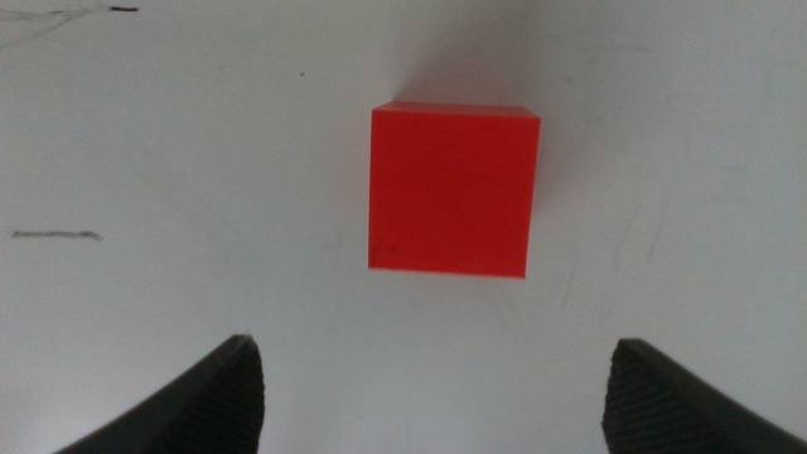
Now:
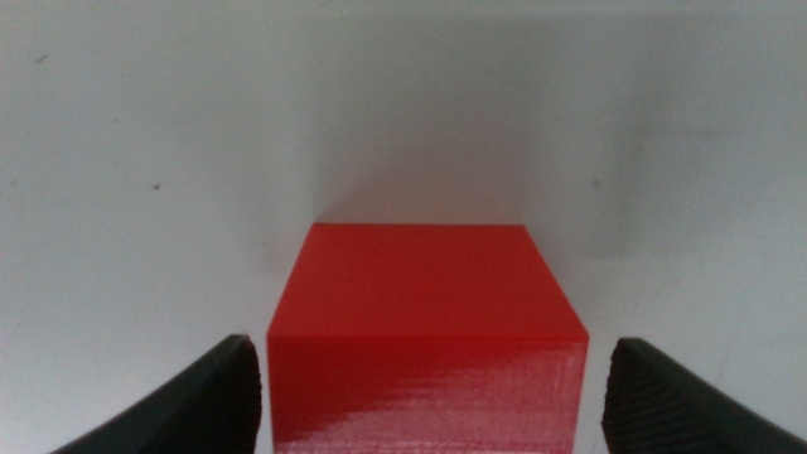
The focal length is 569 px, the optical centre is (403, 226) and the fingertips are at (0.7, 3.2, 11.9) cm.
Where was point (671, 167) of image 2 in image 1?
[617, 70]
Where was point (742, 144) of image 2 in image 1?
[663, 57]
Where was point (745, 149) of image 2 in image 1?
[665, 60]
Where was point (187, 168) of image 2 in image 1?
[321, 62]
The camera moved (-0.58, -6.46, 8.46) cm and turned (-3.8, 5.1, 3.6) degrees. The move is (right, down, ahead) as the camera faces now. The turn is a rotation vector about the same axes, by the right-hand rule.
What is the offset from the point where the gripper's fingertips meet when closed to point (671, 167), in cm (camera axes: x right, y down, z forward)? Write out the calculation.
Match in image 1: (617, 70)
Lens distortion: small
Without the rotation = (617, 70) rotated by (3.8, -5.1, -3.6) degrees = (554, 22)
Shift in y = 22 - 167 = -145 px
Pixels from centre = 22 - 226 = -204 px
Depth = (focal length · move down - pixels from centre · move ahead) / shift = (569 · (-6.46) - (-204) · 8.46) / (-145) = (-3675.74 - (-1725.84)) / (-145) = -1949.9 / (-145) = 13.4 cm
Right of the camera = (x - centre x) · depth / focal length = (671 - 403) · 13.4 / 569 = 6.3 cm
Down from the camera = (y - centre y) · depth / focal length = (167 - 226) · 13.4 / 569 = -1.4 cm
From the fingertips = (right, down, depth) - fingertips = (6.3, -1.4, 13.4) - (0.7, 3.2, 11.9) = (5.6, -4.6, 1.5) cm
Between the fingers? no
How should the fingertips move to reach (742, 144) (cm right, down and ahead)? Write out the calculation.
Match in image 1: (663, 57)
Lens distortion: small
Without the rotation = (663, 57) rotated by (3.8, -5.1, -3.6) degrees = (597, 7)
Shift in x = 597 - 742 = -145 px
Pixels from centre = 597 - 403 = 194 px
Depth = (focal length · move right - pixels from centre · move ahead) / shift = (569 · (-0.58) - 194 · 8.46) / (-145) = (-330.02 - 1641.24) / (-145) = -1971.26 / (-145) = 13.6 cm
Right of the camera = (x - centre x) · depth / focal length = (742 - 403) · 13.6 / 569 = 8.1 cm
Down from the camera = (y - centre y) · depth / focal length = (144 - 226) · 13.6 / 569 = -2.0 cm
From the fingertips = (right, down, depth) - fingertips = (8.1, -2.0, 13.6) - (0.7, 3.2, 11.9) = (7.4, -5.2, 1.7) cm
Between the fingers? no
